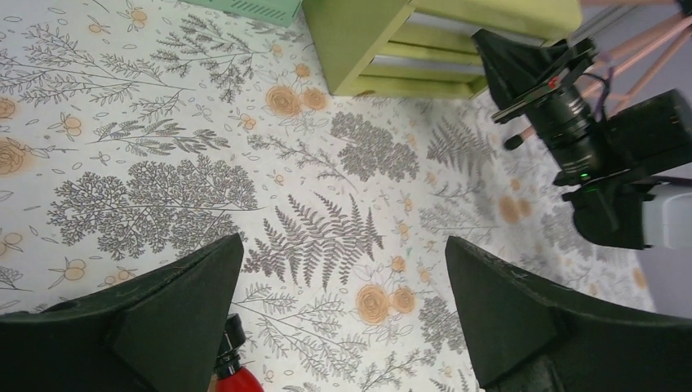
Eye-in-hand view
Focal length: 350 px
Input: How much distance lies between the spot at 308,24 and the spot at 145,139, point to point in meters?
Output: 0.254m
Input: How far is the spot at 290,339 from where the picture was taken in meters?
Output: 0.309m
Input: What's the 3D distance the spot at 503,153 to the spot at 290,339 in meters?
Output: 0.449m
Input: I want to know how far the spot at 145,139 is from the camera. Measure in meters.
Output: 0.303m
Input: I need the depth offset of the spot at 308,24 relative to the spot at 452,18, please. Measure in meters.
Output: 0.089m
Input: Not the pixel distance, the real one: how far is the spot at 452,18 from the spot at 107,372 in meters?
Output: 0.391m
Input: Please verify whether the lens is less than 0.8m from the spot at 503,153. (yes/no)
Output: yes
